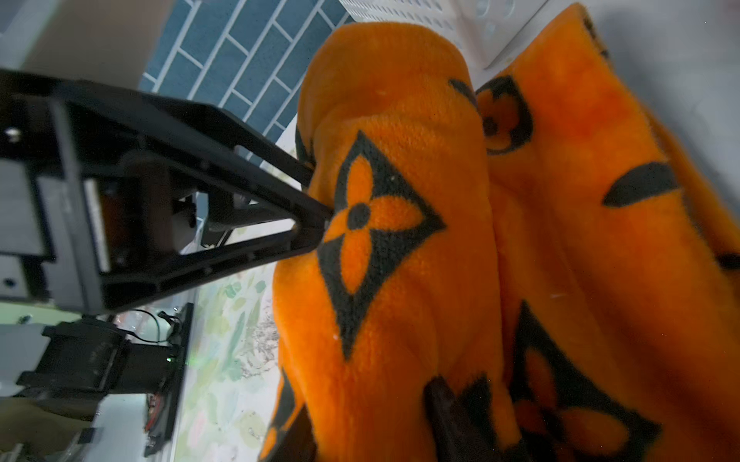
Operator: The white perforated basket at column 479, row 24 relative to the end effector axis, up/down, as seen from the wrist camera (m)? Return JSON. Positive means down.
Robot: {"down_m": -0.128}
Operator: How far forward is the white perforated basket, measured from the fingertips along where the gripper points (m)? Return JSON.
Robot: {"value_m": 0.145}
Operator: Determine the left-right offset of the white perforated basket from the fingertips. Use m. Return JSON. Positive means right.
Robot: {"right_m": 0.067}
